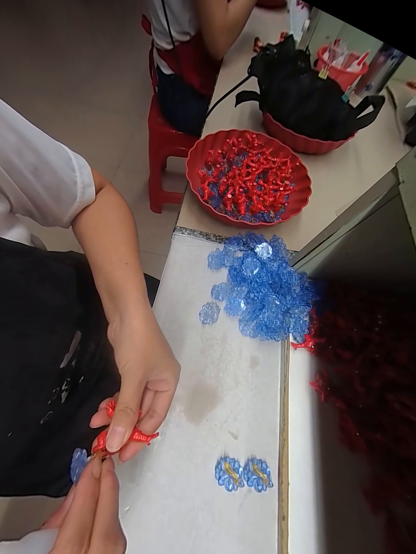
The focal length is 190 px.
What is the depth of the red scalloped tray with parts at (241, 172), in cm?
39.3
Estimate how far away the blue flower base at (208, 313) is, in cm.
31.8
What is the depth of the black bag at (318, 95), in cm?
42.9
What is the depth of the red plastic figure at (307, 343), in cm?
29.0
